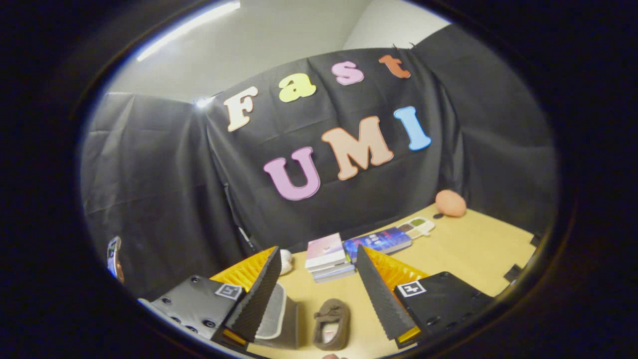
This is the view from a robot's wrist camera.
The 3D distance between the surface at (240, 253) and the surface at (295, 131) comes to 95.8cm.
The 3D distance between the surface at (203, 249) and the surface at (384, 171) comes to 114.4cm.
The 3D distance between the surface at (363, 85) and the surface at (229, 110) comes to 97.7cm.
The depth of the surface at (384, 171) is 92.8cm.
Seen from the camera, the surface at (363, 85) lies at a depth of 87.1cm.
The camera is separated from the surface at (295, 131) by 93.7cm.
The estimated depth of the surface at (203, 249) from the camera is 62.0cm.
